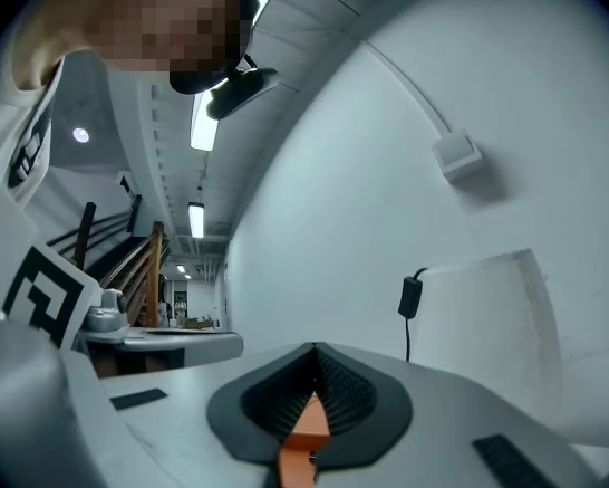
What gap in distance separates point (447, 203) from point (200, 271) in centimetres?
439.7

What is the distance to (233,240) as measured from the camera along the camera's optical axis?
8.730ft

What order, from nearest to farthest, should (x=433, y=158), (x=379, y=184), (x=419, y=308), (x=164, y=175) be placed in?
(x=419, y=308) → (x=433, y=158) → (x=379, y=184) → (x=164, y=175)

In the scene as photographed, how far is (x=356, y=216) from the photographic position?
1.688ft

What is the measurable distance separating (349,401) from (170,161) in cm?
247.8

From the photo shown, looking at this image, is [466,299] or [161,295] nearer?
[466,299]

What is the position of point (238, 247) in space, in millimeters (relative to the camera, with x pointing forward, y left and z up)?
(2274, 928, -40)

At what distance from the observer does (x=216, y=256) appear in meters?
3.597

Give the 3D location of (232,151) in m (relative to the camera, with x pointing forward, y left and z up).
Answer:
(1.683, 0.797, 1.031)

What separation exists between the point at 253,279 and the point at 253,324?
1.367ft

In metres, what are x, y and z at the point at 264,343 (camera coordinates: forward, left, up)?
(1.144, 0.310, -0.752)

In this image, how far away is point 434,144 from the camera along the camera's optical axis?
0.899 feet

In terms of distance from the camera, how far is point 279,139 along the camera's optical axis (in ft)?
4.235

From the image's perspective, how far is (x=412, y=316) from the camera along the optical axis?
19.9 cm

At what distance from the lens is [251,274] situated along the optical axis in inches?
60.86

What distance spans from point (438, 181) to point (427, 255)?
168 mm

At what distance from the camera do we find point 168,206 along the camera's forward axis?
2.329 metres

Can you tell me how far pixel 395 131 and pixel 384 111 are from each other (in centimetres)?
10.6

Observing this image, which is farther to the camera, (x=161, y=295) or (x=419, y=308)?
(x=161, y=295)

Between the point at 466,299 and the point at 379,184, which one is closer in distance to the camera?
the point at 466,299

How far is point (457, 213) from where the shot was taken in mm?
266

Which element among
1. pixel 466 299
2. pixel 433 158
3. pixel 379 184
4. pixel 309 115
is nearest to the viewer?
pixel 466 299

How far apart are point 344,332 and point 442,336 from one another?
42.3 cm
